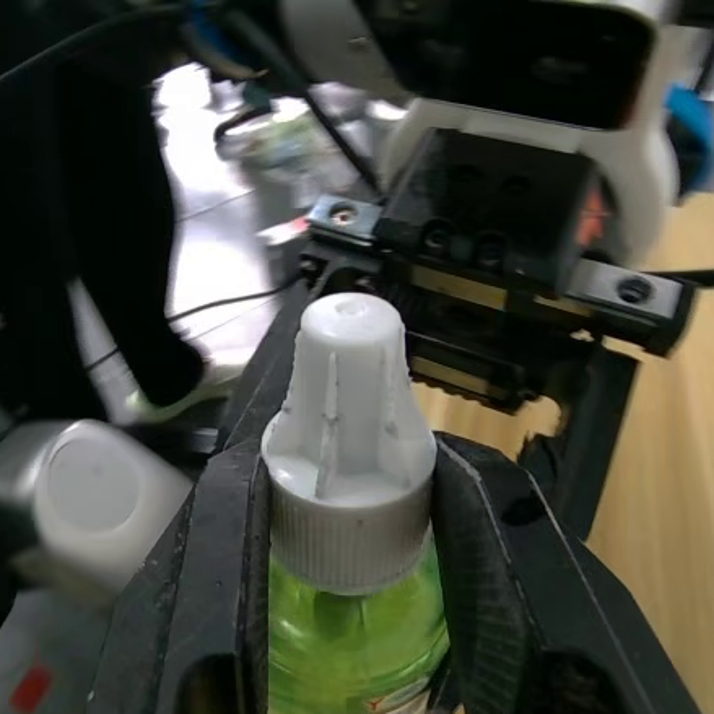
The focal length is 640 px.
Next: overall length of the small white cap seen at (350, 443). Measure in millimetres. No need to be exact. around 43 mm
